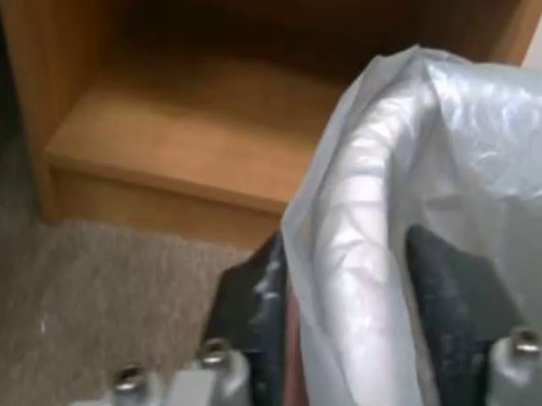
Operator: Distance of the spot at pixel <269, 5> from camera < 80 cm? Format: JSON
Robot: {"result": true}
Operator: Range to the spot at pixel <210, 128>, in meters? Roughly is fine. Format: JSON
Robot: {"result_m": 0.47}
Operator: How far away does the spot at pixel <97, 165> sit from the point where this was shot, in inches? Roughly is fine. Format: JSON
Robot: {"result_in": 17}
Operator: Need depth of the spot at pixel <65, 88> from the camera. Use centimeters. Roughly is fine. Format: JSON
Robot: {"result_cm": 44}
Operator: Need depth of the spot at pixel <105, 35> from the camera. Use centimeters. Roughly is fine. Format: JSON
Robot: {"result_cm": 51}
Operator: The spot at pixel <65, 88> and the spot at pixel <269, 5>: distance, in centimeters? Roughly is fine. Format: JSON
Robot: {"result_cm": 30}
